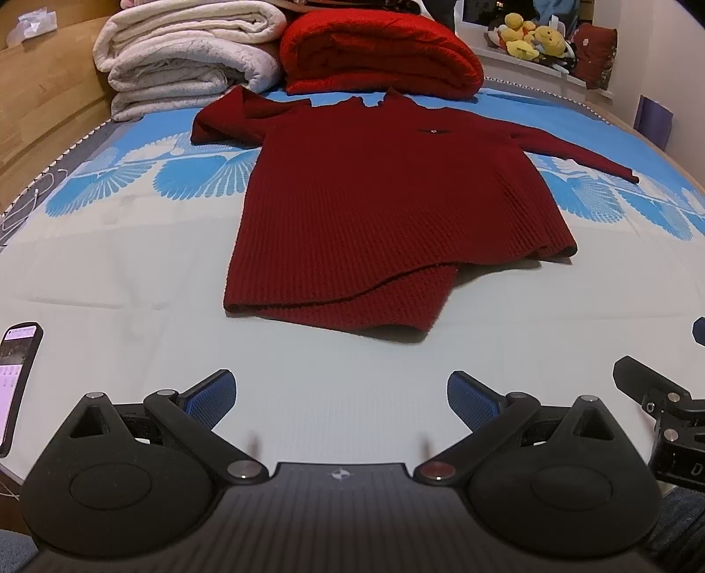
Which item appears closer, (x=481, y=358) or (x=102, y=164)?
(x=481, y=358)

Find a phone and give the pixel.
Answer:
[16,379]

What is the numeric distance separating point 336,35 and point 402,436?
0.900 meters

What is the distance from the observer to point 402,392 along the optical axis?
9.17 inches

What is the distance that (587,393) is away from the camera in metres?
0.221

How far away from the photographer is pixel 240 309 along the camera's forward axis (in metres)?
0.285

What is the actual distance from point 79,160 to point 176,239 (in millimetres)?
628

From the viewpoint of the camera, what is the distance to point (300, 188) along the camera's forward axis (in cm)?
39.4

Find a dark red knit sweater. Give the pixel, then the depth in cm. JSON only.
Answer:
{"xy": [375, 203], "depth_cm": 36.6}

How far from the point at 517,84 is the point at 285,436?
166.7cm

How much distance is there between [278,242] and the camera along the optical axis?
1.067 ft

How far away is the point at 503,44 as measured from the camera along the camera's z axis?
1248 mm

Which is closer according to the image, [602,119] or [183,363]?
[183,363]

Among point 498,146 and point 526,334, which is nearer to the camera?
point 526,334

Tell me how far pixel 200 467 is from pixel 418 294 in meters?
0.231

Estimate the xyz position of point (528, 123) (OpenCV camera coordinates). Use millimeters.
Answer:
(517, -484, 728)

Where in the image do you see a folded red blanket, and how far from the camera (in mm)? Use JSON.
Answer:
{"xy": [379, 53], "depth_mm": 707}

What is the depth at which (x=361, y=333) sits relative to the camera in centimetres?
26.9

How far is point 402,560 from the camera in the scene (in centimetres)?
3.8

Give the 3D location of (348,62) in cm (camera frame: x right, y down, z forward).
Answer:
(0.7, -64.2, 74.1)
